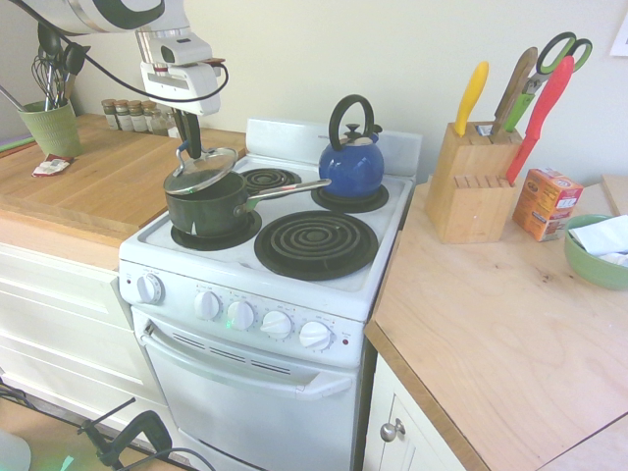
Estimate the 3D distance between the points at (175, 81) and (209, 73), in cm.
7.6
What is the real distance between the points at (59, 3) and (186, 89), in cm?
18.5
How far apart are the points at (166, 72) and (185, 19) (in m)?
0.086
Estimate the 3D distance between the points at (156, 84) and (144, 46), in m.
0.089
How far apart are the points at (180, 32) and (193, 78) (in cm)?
8.0
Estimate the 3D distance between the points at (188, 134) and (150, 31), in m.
0.170
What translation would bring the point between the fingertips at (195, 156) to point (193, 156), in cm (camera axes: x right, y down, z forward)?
0.1, 0.3, -1.4
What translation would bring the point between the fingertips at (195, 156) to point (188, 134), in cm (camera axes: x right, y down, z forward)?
0.1, -3.0, -4.3
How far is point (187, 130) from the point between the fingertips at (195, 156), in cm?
6.1
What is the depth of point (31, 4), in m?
0.513
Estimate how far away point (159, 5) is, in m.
0.535
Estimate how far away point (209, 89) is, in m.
0.598
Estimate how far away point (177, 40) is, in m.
0.582
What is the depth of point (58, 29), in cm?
55.5
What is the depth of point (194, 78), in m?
0.579
